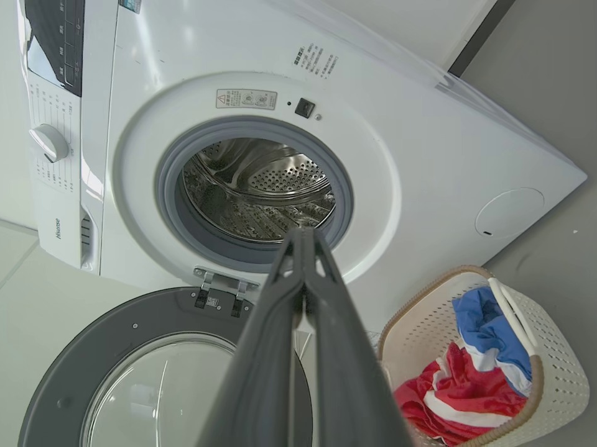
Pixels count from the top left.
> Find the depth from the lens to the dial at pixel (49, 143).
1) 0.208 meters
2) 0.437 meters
2) 0.437 meters
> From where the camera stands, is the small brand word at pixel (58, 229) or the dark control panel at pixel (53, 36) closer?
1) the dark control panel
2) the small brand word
1) the dark control panel
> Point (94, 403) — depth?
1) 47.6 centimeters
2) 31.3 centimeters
1) 47.6 centimeters
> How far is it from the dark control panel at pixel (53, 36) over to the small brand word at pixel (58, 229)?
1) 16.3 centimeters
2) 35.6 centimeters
2) 35.6 centimeters
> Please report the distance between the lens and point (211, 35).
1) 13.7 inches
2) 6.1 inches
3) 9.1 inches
1) 13.7 inches
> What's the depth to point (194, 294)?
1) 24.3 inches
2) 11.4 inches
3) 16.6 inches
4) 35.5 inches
1) 24.3 inches
